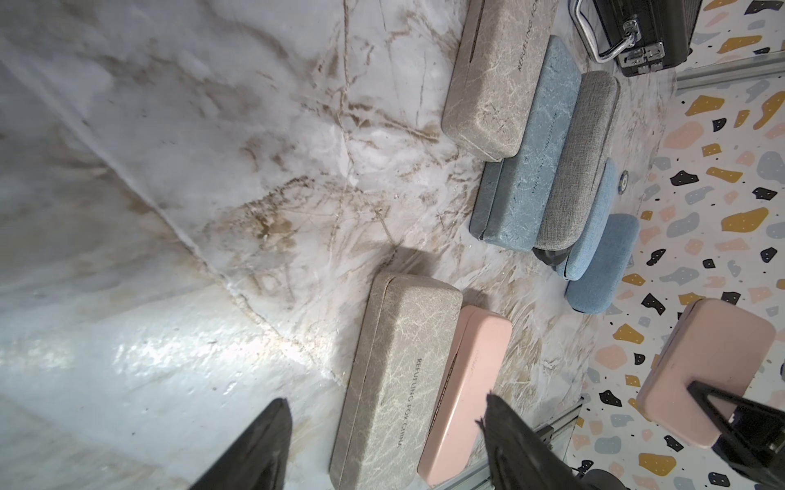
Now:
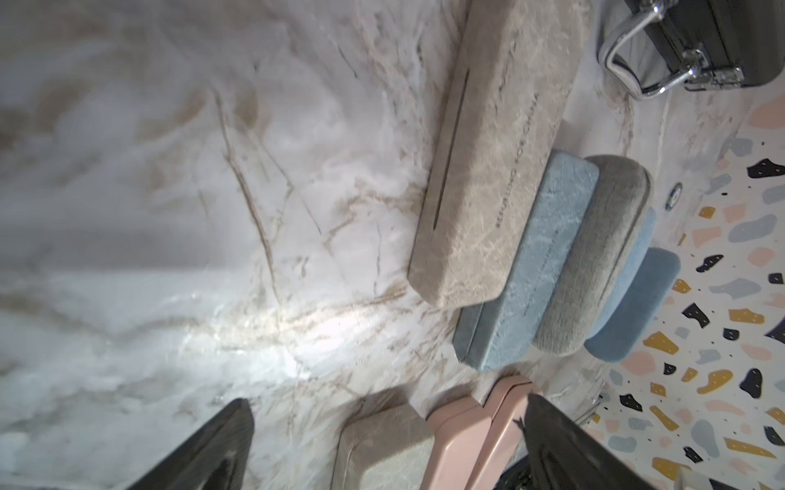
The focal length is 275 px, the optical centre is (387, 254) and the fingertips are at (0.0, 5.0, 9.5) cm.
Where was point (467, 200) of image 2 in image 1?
[502, 21]
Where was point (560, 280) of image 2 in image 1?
[558, 171]
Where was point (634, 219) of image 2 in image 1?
[611, 112]
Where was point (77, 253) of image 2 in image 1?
out of view
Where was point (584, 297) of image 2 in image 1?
[580, 178]
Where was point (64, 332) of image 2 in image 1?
out of view
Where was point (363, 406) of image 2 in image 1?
[394, 258]
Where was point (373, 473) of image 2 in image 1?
[412, 300]
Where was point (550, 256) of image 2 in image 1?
[551, 138]
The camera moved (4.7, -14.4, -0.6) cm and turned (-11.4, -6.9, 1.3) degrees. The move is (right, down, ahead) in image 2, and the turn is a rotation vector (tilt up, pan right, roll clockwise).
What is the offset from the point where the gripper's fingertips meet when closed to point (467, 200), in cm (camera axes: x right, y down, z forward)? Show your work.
In image 1: (502, 21)
Lens distortion: small
Without the rotation = (502, 21) rotated by (11.4, 6.9, -1.3) degrees = (570, -122)
Disparity in y = -122 - 200 = -322 px
Pixels from centre = -122 - 254 = -376 px
Depth = (focal length · move down - pixels from centre · move ahead) / disparity = (275 · (-14.4) - (-376) · (-0.6)) / (-322) = (-3960 - 225.6) / (-322) = -4185.6 / (-322) = 13.0 cm
Right of the camera ≈ 3.8 cm
Down from the camera ≈ -2.4 cm
From the fingertips = (right, down, depth) - fingertips = (3.8, -2.4, 13.0) - (0.0, 5.0, 9.5) = (3.8, -7.4, 3.5) cm
Between the fingers? no
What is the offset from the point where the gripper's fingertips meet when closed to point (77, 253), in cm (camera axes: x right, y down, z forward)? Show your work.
In image 1: out of view, so can't triangulate
Depth by eye ≈ 9.4 cm
Right of the camera = (x - centre x) · depth / focal length = (77 - 387) · 9.4 / 275 = -10.6 cm
Down from the camera = (y - centre y) · depth / focal length = (253 - 254) · 9.4 / 275 = 0.0 cm
From the fingertips = (right, down, depth) - fingertips = (-10.6, 0.0, 9.4) - (0.0, 5.0, 9.5) = (-10.6, -5.0, -0.1) cm
Between the fingers? no
